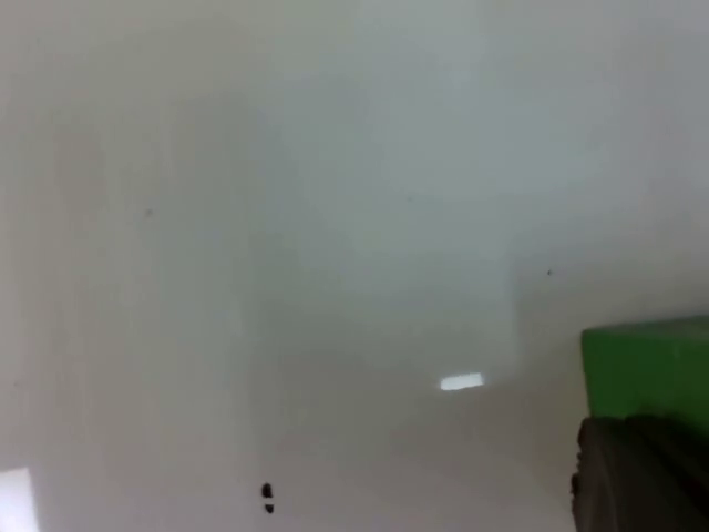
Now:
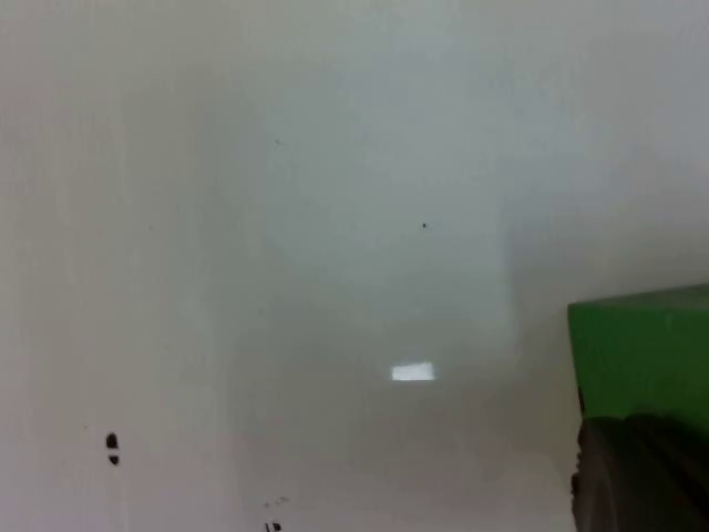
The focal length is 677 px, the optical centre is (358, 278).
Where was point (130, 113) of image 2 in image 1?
[266, 177]
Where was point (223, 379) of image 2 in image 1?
[359, 425]
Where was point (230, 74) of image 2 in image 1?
[355, 135]
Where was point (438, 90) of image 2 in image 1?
[551, 137]
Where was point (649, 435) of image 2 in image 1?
on the gripper
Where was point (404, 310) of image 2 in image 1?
[528, 353]
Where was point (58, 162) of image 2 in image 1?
[204, 226]
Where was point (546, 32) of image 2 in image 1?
[654, 76]
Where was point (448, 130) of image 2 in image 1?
[562, 175]
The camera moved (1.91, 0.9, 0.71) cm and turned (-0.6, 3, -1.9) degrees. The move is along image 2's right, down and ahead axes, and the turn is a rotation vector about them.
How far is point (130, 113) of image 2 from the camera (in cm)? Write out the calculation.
In image 1: (266, 177)
Lens distortion: small
With the camera's turn undone = (266, 177) rotated by (0.6, -3, 1.9) degrees = (233, 165)
Shift in x = 233 − 130 = 103 px
Pixels from centre = 233 − 358 = -125 px
Depth = (focal length × move right − pixels from centre × move ahead) / shift = (677 × 1.91 − (-125) × 0.71) / 103 = (1293.07 − (-88.75)) / 103 = 1381.82 / 103 = 13.4 cm
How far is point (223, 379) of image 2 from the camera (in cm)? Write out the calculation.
In image 1: (359, 425)
Lens distortion: small
With the camera's turn undone = (359, 425) rotated by (0.6, -3, 1.9) degrees = (319, 417)
Shift in x = 319 − 223 = 96 px
Pixels from centre = 319 − 358 = -39 px
Depth = (focal length × move right − pixels from centre × move ahead) / shift = (677 × 1.91 − (-39) × 0.71) / 96 = (1293.07 − (-27.69)) / 96 = 1320.76 / 96 = 13.8 cm
